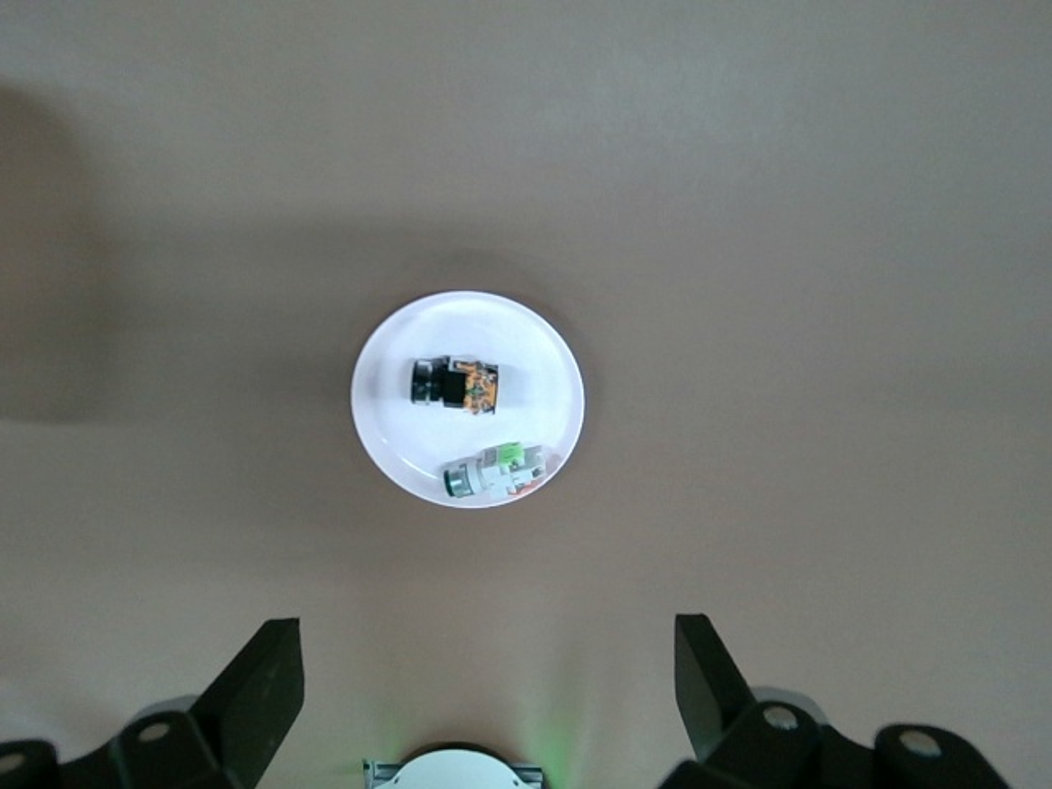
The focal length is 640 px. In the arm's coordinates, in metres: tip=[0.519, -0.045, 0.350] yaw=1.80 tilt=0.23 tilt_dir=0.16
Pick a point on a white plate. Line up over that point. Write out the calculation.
White plate: at (411, 439)
Where the gripper would land: (517, 320)
Error right in the picture ≈ -0.089 m
Error up in the picture ≈ -0.100 m
Picture right, in the arm's axes = (cos(yaw), sin(yaw)) = (cos(1.80), sin(1.80)) = (-0.227, 0.974)
Picture up, in the arm's axes = (-sin(yaw), cos(yaw)) = (-0.974, -0.227)
Move = error right · picture right + error up · picture up = -0.089 · (-0.227, 0.974) + (-0.100) · (-0.974, -0.227) = (0.118, -0.064) m
Target = tip + move = (0.519, -0.045) + (0.118, -0.064) = (0.637, -0.109) m
Distance to move = √(0.118² + (-0.064)²) = 0.134 m
Already lined up (within 0.02 m)? 0.134 ≥ 0.02, so no
